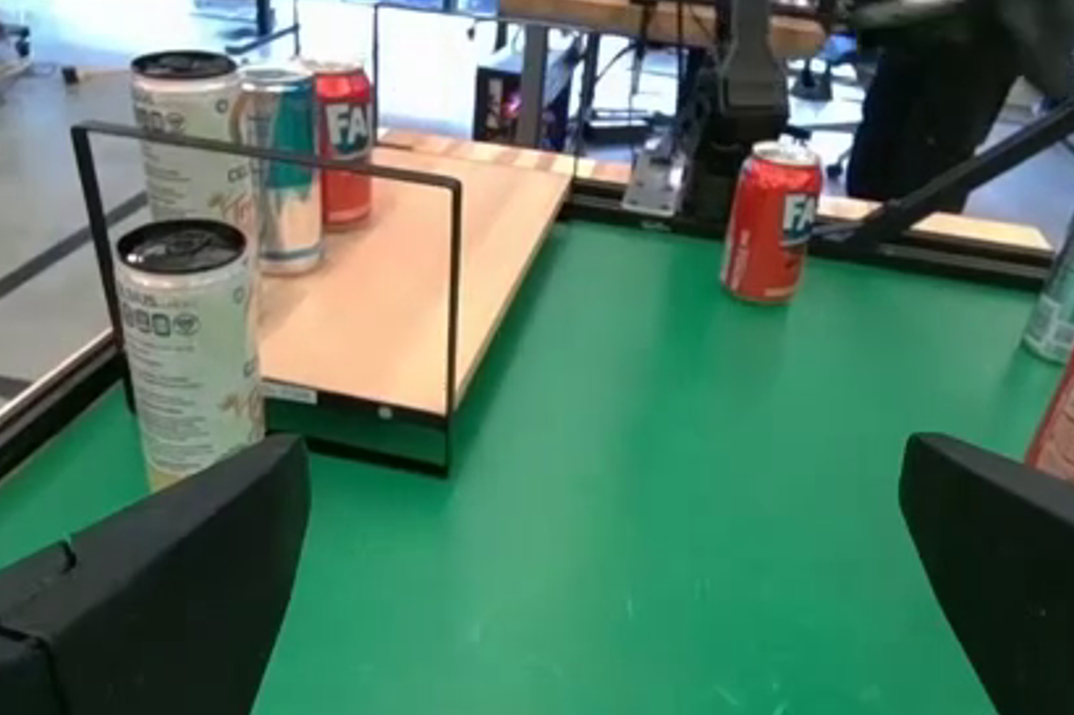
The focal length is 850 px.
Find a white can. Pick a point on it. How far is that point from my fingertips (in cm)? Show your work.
Where the fingertips would meet: at (608, 471), depth ≈ 11.0 cm
White can: at (182, 268), depth ≈ 35.6 cm
Ahead = object depth - fingertip depth = 35.6 - 11.0 = 24.6 cm
Right of the fingertips ≈ -15.6 cm
Down from the fingertips ≈ -4.2 cm
Distance = √(ahead² + right² + down²) = √(24.6² + (-15.6)² + (-4.2)²) = 29.4 cm
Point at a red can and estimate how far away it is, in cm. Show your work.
Position in the image: (779, 184)
Opposite edges: (754, 299), (788, 146)
Apparent span = √((788 - 754)² + (299 - 146)²) = 157 px
Real span ≈ 12.4 cm
Depth = focal length × real span / apparent span = 850 × 12.4 / 157 = 67.1 cm
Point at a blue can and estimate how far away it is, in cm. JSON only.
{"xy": [273, 116], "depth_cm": 52.8}
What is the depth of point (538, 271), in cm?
72.1
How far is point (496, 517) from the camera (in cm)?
46.2
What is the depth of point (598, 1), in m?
1.859
